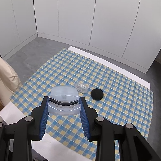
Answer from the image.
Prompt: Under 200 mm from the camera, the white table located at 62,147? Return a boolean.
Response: False

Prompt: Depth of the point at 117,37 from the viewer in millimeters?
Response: Roughly 1082 mm.

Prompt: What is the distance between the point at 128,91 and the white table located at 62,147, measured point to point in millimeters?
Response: Roughly 371 mm.

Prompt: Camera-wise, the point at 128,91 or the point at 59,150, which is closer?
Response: The point at 59,150.

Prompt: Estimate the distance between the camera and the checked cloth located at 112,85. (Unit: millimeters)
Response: Roughly 459 mm.

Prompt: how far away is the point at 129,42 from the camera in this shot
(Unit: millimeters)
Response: Roughly 1060 mm.

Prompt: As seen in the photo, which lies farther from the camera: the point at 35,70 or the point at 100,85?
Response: The point at 35,70.

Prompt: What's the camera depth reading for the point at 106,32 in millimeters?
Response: Roughly 1092 mm.

